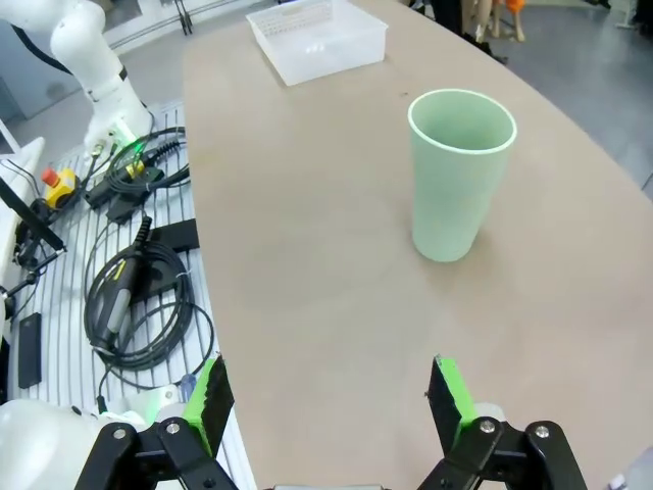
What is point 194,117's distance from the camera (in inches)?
23.52

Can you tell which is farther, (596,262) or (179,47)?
(179,47)

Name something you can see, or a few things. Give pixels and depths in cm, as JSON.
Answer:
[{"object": "basket", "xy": [337, 56], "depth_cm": 59.6}, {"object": "mint green cup", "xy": [459, 179], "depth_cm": 26.7}]

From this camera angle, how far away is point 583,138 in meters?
0.461

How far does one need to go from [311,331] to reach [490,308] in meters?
0.178

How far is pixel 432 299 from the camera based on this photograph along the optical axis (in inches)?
14.01

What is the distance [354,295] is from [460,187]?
15.3 cm

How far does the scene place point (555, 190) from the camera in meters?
0.412

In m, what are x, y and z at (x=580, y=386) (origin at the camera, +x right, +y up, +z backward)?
(0.239, -0.121, -0.282)

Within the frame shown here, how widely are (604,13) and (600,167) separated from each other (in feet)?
15.631

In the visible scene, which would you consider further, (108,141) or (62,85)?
(62,85)

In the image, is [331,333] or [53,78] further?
[53,78]

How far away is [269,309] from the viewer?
0.373 m

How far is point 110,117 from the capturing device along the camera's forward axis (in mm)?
730

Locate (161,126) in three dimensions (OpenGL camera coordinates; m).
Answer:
(-0.424, 0.338, -0.839)

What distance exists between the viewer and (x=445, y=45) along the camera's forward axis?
648mm

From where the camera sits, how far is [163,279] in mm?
577

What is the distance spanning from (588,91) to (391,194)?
248.0 centimetres
